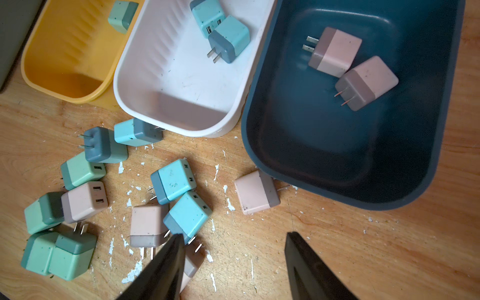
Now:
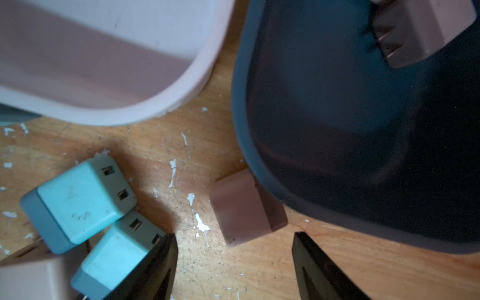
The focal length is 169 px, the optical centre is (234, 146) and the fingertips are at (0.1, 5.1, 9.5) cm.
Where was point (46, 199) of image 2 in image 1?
[160, 175]
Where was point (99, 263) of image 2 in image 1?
[177, 211]
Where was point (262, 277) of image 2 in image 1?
[269, 250]
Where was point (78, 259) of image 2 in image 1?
[166, 212]
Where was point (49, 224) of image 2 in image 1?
[160, 187]
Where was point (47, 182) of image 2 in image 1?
[162, 167]
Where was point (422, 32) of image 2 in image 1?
[358, 91]
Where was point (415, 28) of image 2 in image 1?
[353, 89]
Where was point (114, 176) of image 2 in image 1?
[188, 169]
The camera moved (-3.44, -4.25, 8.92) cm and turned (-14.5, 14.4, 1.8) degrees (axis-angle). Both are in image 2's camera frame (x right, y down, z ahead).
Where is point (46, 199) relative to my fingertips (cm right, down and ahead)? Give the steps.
Same point in image 1: (160, 175)
Lens distortion: small
Corrected for the turn = (160, 175) rotated by (14.5, -14.4, -1.8) degrees = (104, 136)
Parallax in y = 136 - 199 = -63 px
Pixels from centre = 136 - 146 = -10 px
Depth = (focal length × move down - pixels from centre × move ahead) / parallax = (169 × (-4.25) - (-10) × 8.92) / (-63) = (-718.25 - (-89.2)) / (-63) = -629.05 / (-63) = 10.0 cm
Right of the camera ≈ -11.2 cm
Down from the camera ≈ 3.0 cm
From the fingertips = (right, down, depth) - fingertips = (-11.2, 3.0, 10.0) - (0.1, 5.1, 9.5) = (-11.3, -2.1, 0.5) cm
Would closing now pinch that exact spot? no
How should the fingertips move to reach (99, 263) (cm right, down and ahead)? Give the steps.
Same point in image 1: (177, 211)
Lens distortion: small
Corrected for the turn = (177, 211) rotated by (14.5, -14.4, -1.8) degrees = (132, 173)
Parallax in y = 173 - 263 = -90 px
Pixels from centre = 173 - 146 = 27 px
Depth = (focal length × move down - pixels from centre × move ahead) / parallax = (169 × (-4.25) - 27 × 8.92) / (-90) = (-718.25 - 240.84) / (-90) = -959.09 / (-90) = 10.7 cm
Right of the camera ≈ -8.6 cm
Down from the camera ≈ 7.0 cm
From the fingertips = (right, down, depth) - fingertips = (-8.6, 7.0, 10.7) - (0.1, 5.1, 9.5) = (-8.7, 1.9, 1.2) cm
Would closing now pinch that exact spot? no
